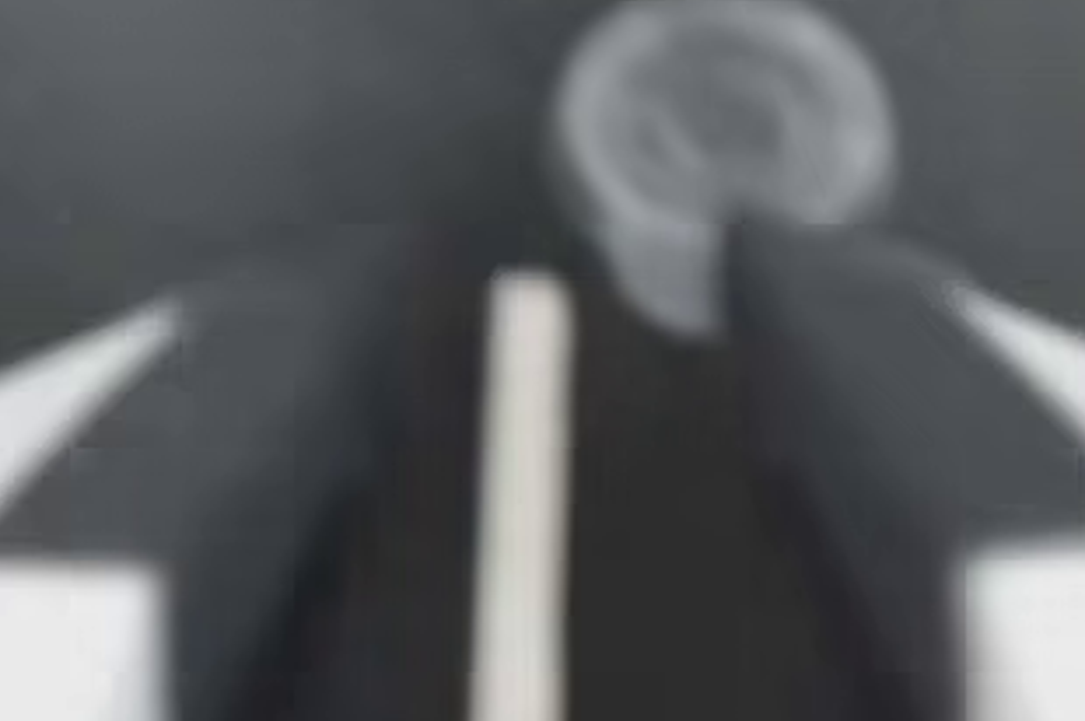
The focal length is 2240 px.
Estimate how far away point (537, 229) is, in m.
0.33
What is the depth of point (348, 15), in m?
0.35
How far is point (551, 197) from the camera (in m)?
0.33
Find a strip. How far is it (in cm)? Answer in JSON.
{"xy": [523, 589], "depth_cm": 29.5}
